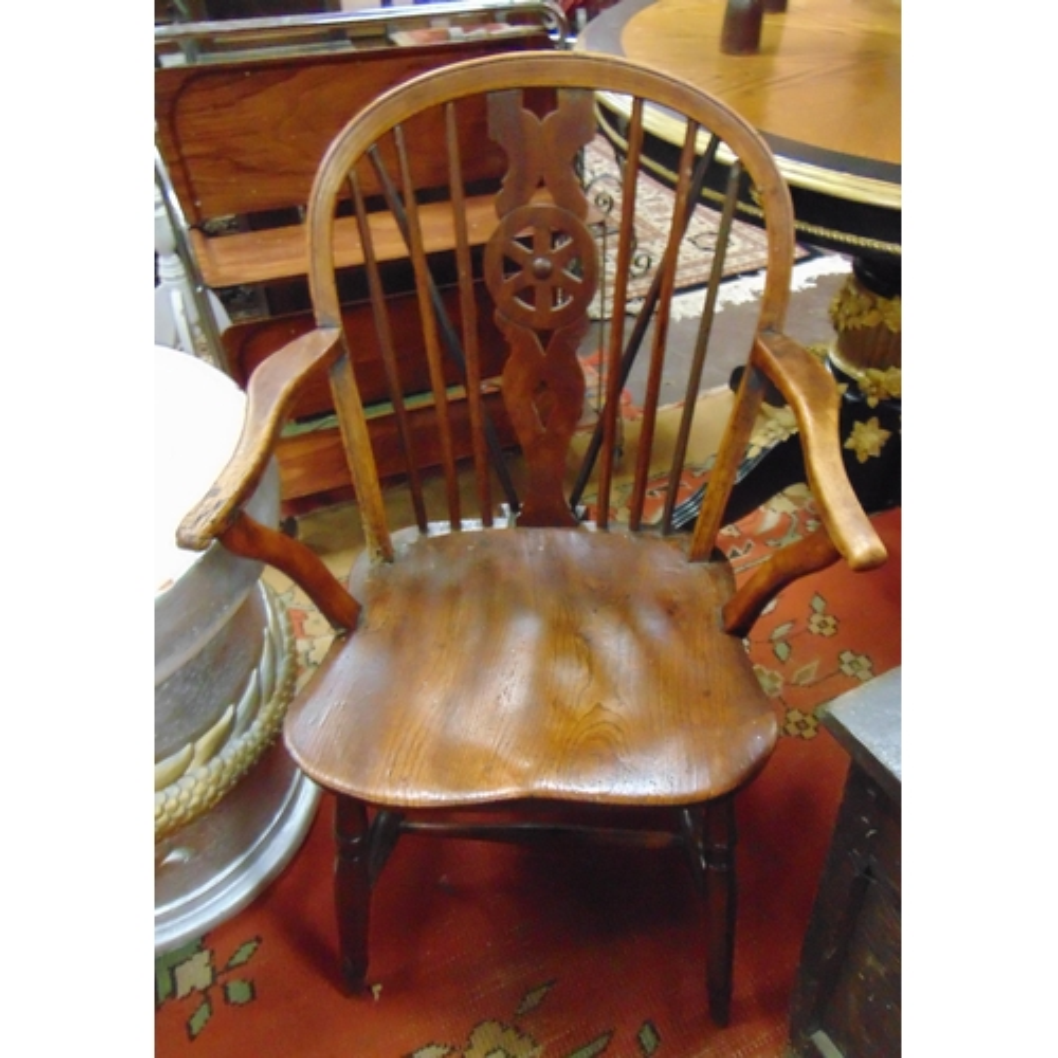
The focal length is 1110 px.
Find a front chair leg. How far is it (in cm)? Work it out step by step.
Location: (720, 904)
Edge pixels: (720, 798), (720, 1025)
Apparent size = 1025 − 798 = 227 px
Real size ≈ 29.0 cm
Distance from the camera = focal length × real size ÷ apparent size = 1110 × 29.0 ÷ 227 = 141.8 cm
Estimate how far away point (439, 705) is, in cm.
133.3
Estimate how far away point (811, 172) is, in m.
1.432
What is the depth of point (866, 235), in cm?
142.3
